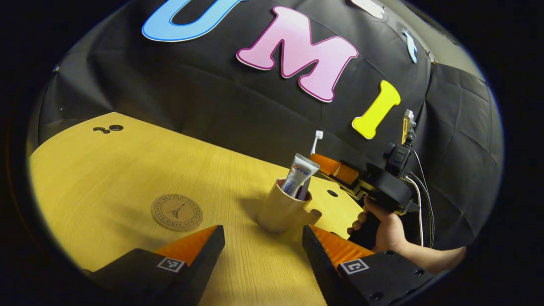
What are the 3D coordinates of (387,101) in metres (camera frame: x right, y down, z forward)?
(0.519, -0.269, 0.542)

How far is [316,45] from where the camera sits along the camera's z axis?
0.384 metres

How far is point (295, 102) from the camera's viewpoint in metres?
0.482

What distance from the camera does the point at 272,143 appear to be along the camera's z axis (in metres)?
0.556

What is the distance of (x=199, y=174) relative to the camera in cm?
34.0

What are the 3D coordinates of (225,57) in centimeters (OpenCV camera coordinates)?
(-12.7, -30.6, 36.0)

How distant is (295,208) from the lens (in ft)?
0.817

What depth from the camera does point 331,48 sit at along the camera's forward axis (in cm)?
39.8

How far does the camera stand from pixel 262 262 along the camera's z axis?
185 millimetres

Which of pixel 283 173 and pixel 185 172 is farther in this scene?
pixel 283 173

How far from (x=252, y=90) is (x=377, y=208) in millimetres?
445

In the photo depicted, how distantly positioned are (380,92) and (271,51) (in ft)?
1.594

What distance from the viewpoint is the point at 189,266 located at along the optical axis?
6.6cm

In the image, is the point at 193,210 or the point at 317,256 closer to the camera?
the point at 317,256

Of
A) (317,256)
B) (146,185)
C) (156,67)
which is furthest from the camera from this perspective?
(156,67)

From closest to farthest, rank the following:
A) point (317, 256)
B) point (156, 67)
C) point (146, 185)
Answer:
1. point (317, 256)
2. point (146, 185)
3. point (156, 67)

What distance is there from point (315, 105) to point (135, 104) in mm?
612

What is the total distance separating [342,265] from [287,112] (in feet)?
1.592

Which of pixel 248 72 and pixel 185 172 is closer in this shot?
pixel 185 172

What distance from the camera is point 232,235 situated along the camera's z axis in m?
0.222

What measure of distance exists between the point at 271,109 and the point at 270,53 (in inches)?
7.97

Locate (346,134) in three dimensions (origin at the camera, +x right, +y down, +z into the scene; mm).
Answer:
(302, -85, 593)

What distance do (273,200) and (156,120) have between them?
46.7cm
